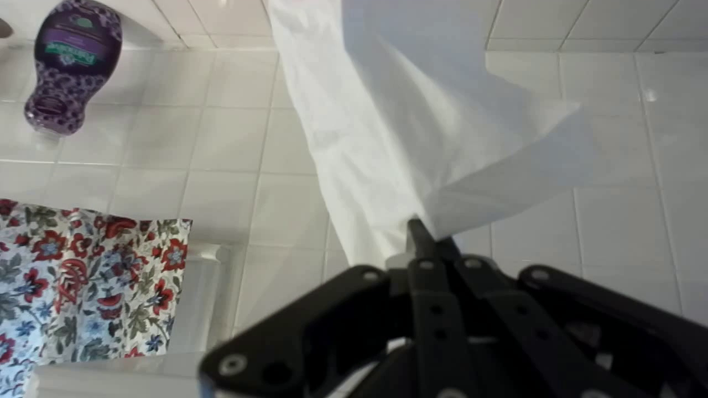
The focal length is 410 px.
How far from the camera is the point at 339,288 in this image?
11.3 cm

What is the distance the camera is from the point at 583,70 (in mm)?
627

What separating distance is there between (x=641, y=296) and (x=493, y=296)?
530 millimetres

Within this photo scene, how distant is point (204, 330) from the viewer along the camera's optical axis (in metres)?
0.532

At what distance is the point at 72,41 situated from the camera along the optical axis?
23.49 inches

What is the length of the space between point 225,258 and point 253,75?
31.5 centimetres

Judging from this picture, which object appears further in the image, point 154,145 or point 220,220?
point 154,145

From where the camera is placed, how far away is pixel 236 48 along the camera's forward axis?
701 mm

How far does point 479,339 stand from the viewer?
0.099 meters

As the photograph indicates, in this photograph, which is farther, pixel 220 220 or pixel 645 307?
pixel 220 220

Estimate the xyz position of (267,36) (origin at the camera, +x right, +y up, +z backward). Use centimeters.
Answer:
(-14.2, 26.7, -66.3)

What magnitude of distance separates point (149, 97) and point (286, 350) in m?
0.713

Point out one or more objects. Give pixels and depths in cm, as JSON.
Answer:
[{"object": "napkin", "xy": [381, 127], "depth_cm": 16.7}, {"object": "floral curtain", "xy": [111, 282], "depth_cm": 53.9}, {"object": "soap bottle", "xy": [78, 61], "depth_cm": 59.4}]

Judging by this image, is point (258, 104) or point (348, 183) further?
point (258, 104)

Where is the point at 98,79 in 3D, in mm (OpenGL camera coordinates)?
(-387, 182, -612)

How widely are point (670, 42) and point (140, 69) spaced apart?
2.772 feet

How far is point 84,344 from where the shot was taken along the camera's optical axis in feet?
1.672

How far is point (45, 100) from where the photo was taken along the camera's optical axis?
1.845ft
